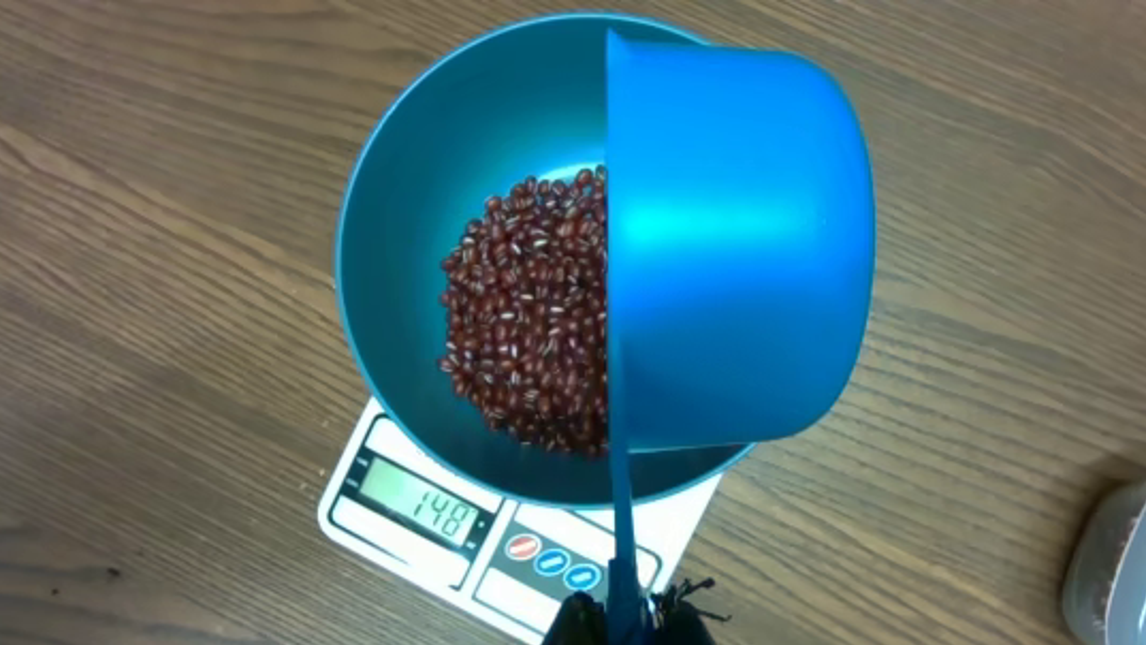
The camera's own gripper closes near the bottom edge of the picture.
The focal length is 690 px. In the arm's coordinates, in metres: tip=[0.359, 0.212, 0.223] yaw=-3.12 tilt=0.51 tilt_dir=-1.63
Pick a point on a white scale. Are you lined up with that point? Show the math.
White scale: at (500, 554)
Where the gripper would land: (648, 635)
Offset right in the picture: about -0.057 m
Offset up in the picture: about -0.026 m (as if seen from straight overhead; perspective puts the point's pixel above the landing spot)
Picture right, in the arm's axes = (cos(yaw), sin(yaw)) = (cos(-3.12), sin(-3.12)) = (-1.000, -0.022)
Picture up, in the arm's axes = (-sin(yaw), cos(yaw)) = (0.022, -1.000)
Move = offset right * picture right + offset up * picture up = -0.057 * (-1.000, -0.022) + (-0.026) * (0.022, -1.000) = (0.056, 0.027) m
New position = tip + move = (0.359, 0.212) + (0.056, 0.027) = (0.415, 0.239) m
Length of the move = sqrt(0.056^2 + 0.027^2) = 0.062 m
Lined up (within 0.02 m)? 0.062 >= 0.02, so no
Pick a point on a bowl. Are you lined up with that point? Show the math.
Bowl: at (496, 118)
Where the gripper would land: (648, 635)
Offset right in the picture: about -0.054 m
Offset up in the picture: about 0.148 m
Picture right, in the arm's axes = (cos(yaw), sin(yaw)) = (cos(-3.12), sin(-3.12)) = (-1.000, -0.022)
Picture up, in the arm's axes = (-sin(yaw), cos(yaw)) = (0.022, -1.000)
Move = offset right * picture right + offset up * picture up = -0.054 * (-1.000, -0.022) + 0.148 * (0.022, -1.000) = (0.057, -0.147) m
New position = tip + move = (0.359, 0.212) + (0.057, -0.147) = (0.416, 0.065) m
Length of the move = sqrt(0.057^2 + (-0.147)^2) = 0.158 m
Lined up (within 0.02 m)? 0.158 >= 0.02, so no
